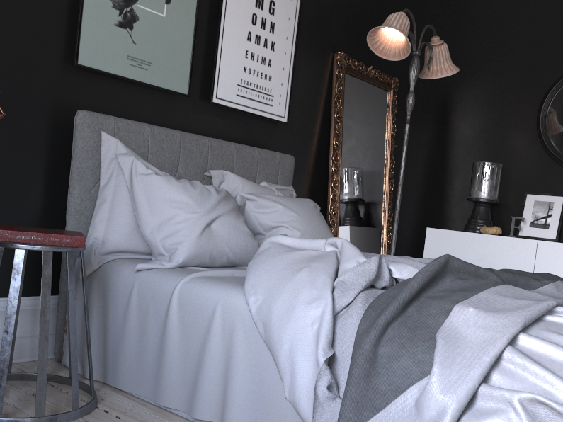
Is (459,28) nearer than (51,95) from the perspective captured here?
No

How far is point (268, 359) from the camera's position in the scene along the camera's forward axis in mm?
2304

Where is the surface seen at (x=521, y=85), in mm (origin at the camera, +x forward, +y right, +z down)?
(5651, 2131, -1114)

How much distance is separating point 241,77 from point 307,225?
116cm

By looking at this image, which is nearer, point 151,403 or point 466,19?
point 151,403

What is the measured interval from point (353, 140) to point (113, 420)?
10.9 ft

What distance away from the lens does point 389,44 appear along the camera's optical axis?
4490 mm

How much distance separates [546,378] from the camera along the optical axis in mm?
1618

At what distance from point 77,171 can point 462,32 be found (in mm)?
4233

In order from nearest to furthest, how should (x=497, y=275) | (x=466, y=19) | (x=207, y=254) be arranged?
1. (x=497, y=275)
2. (x=207, y=254)
3. (x=466, y=19)

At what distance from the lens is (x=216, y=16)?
158 inches

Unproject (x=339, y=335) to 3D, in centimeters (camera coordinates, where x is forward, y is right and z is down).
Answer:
(205, 19, 41)

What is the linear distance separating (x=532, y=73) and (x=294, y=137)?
93.2 inches

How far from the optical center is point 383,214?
221 inches

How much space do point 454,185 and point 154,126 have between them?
3398mm

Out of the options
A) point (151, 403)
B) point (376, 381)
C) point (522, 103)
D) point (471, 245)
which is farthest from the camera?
point (522, 103)

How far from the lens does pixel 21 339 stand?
3.12 meters

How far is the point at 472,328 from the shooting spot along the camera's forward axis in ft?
5.97

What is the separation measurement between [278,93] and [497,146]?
93.1 inches

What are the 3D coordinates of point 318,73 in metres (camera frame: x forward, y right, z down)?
(4.90, 0.28, -1.06)

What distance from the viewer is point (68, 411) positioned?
2.51 meters

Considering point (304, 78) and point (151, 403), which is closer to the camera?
point (151, 403)

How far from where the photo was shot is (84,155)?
3.18 meters
